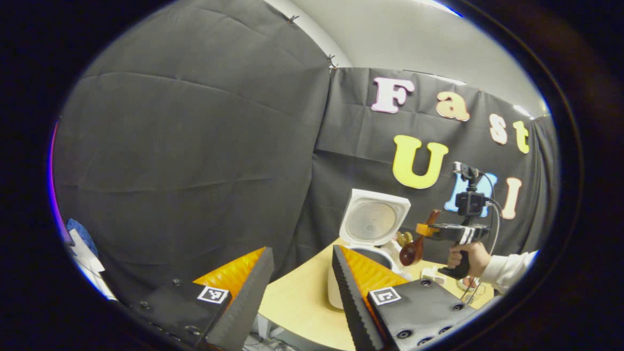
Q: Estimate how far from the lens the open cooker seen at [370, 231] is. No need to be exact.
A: I'd estimate 0.70 metres.
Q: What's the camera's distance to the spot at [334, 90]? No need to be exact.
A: Roughly 1.31 metres.
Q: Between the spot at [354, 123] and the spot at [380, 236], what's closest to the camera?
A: The spot at [380, 236] is the nearer one.
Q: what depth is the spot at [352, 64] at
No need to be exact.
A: 2.76 metres or so.
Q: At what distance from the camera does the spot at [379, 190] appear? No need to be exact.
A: The depth is 1.08 metres.
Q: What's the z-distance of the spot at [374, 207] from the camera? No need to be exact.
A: Around 0.66 metres.
